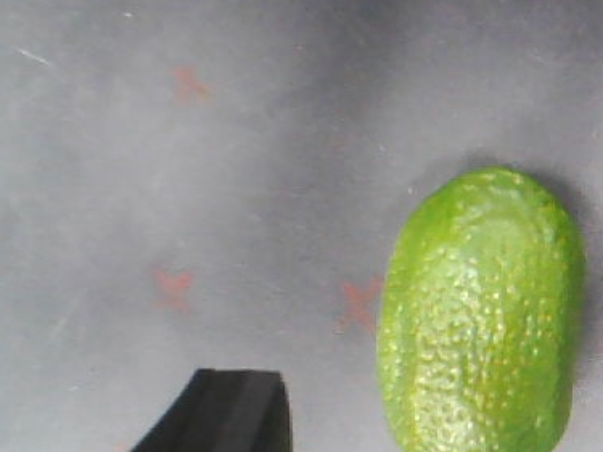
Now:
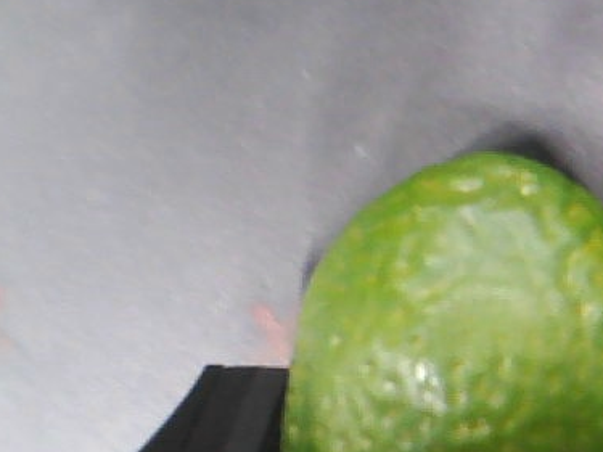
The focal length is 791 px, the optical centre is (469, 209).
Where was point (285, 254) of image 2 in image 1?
[364, 252]
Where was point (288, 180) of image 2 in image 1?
[368, 208]
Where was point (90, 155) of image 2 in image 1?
[254, 193]
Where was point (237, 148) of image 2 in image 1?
[340, 189]
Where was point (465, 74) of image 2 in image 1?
[472, 148]
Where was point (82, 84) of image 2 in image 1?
[254, 152]
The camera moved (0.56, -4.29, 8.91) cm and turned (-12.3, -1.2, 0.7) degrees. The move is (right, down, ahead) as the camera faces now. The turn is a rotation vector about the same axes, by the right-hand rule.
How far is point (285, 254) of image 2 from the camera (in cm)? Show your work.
In image 1: (364, 252)
Lens distortion: small
With the camera's turn undone = (364, 252) rotated by (12.3, 1.2, -0.7) degrees = (379, 82)
Shift in y = 82 - 254 = -172 px
Pixels from centre = 82 - 209 = -127 px
Depth = (focal length · move down - pixels from centre · move ahead) / shift = (791 · (-4.29) - (-127) · 8.91) / (-172) = (-3393.39 - (-1131.57)) / (-172) = -2261.82 / (-172) = 13.2 cm
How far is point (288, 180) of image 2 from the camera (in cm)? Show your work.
In image 1: (368, 208)
Lens distortion: small
With the camera's turn undone = (368, 208) rotated by (12.3, 1.2, -0.7) degrees = (382, 37)
Shift in y = 37 - 180 = -143 px
Pixels from centre = 37 - 209 = -172 px
Depth = (focal length · move down - pixels from centre · move ahead) / shift = (791 · (-4.29) - (-172) · 8.91) / (-143) = (-3393.39 - (-1532.52)) / (-143) = -1860.87 / (-143) = 13.0 cm
